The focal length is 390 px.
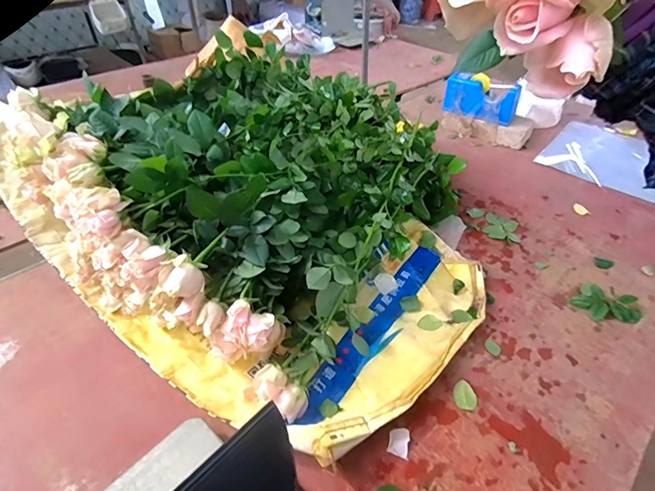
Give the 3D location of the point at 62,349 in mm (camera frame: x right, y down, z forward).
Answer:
(-409, 162, 614)

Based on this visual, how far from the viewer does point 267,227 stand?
572 millimetres

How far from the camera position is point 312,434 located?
0.469m

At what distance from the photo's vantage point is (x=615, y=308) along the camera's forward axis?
2.147ft

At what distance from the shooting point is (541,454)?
1.636 ft

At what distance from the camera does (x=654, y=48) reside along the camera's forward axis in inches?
10.26

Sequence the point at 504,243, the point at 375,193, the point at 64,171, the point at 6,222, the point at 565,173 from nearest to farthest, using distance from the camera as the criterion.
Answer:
the point at 64,171, the point at 375,193, the point at 504,243, the point at 6,222, the point at 565,173

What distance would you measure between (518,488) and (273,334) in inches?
13.93

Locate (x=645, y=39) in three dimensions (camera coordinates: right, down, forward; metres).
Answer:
(0.213, -0.138, 0.258)

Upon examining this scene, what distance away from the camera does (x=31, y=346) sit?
2.052 ft

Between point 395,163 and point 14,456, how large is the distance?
0.728 meters

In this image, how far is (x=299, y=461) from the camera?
0.496 meters

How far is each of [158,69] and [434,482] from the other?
1691 mm

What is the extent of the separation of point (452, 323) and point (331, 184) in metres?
0.322

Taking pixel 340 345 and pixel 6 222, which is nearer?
pixel 340 345

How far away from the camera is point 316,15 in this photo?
1.785m

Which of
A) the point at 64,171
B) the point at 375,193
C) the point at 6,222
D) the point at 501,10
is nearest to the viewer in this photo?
the point at 501,10

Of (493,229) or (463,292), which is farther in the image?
(493,229)

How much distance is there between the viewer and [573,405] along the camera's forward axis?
0.545m

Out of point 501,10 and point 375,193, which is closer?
point 501,10

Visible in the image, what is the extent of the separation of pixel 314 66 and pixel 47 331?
4.318ft

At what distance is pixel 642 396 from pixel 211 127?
772 mm

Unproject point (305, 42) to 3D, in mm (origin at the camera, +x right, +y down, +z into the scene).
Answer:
(-89, -826, 1599)
